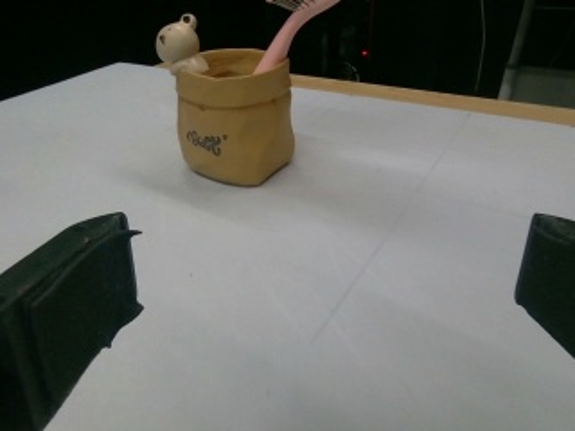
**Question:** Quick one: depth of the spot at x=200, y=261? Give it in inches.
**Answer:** I'd estimate 8.4 in.

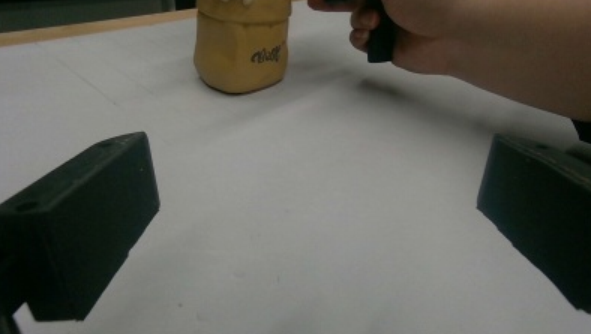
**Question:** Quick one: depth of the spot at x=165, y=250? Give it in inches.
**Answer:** I'd estimate 6.2 in.

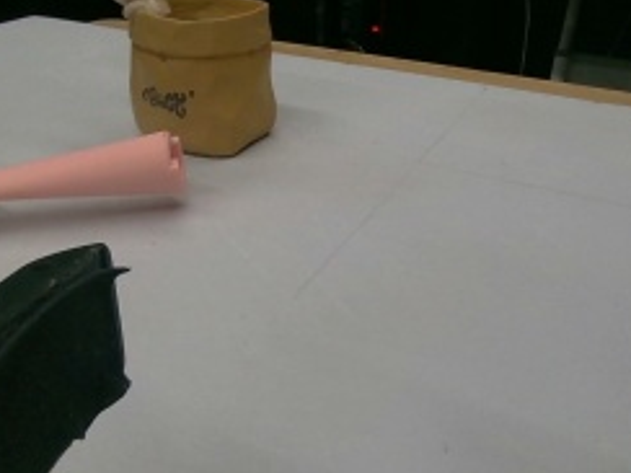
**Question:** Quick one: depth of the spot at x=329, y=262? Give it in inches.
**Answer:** I'd estimate 9.4 in.

